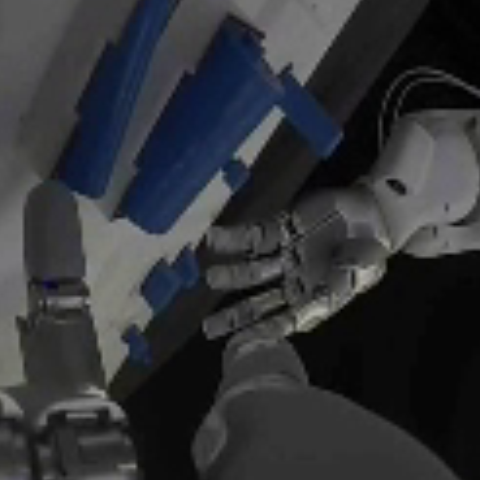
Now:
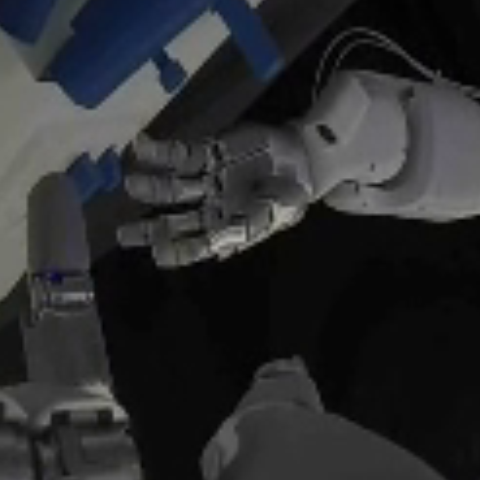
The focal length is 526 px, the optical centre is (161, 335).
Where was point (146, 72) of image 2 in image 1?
[212, 184]
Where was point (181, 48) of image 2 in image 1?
[242, 151]
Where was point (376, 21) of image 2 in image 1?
[434, 58]
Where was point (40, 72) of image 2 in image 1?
[112, 211]
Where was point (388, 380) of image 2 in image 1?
out of view
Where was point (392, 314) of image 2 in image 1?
out of view
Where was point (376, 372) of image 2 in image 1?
out of view
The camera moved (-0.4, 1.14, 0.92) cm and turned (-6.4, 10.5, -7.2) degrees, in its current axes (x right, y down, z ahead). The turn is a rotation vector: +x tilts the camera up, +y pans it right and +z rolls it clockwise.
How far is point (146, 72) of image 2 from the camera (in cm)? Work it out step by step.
Match in image 1: (212, 184)
Lens distortion: too large to triangulate
Depth by eye ≈ 28.1 cm
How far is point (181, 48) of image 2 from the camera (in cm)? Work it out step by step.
Match in image 1: (242, 151)
Lens distortion: too large to triangulate
Depth by eye ≈ 29.1 cm
